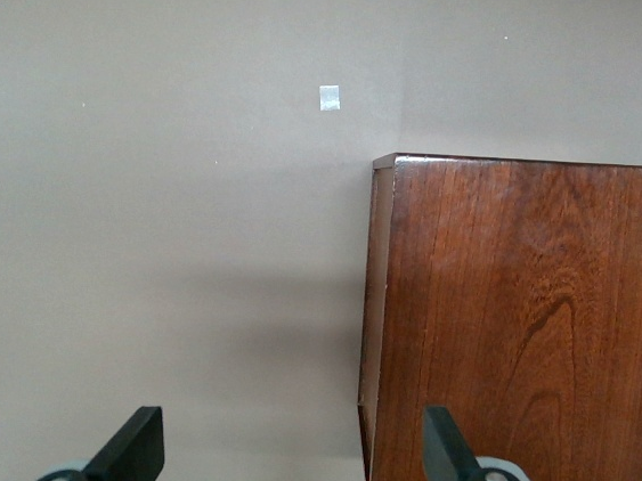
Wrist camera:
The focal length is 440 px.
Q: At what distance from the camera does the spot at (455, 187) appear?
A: 366 millimetres
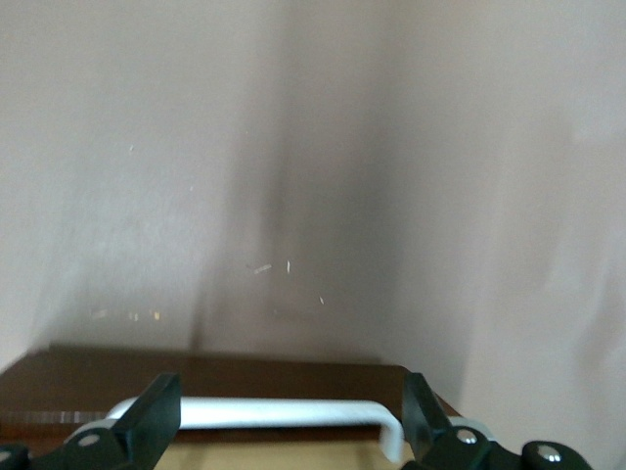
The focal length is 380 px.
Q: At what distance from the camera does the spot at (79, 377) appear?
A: 269 millimetres
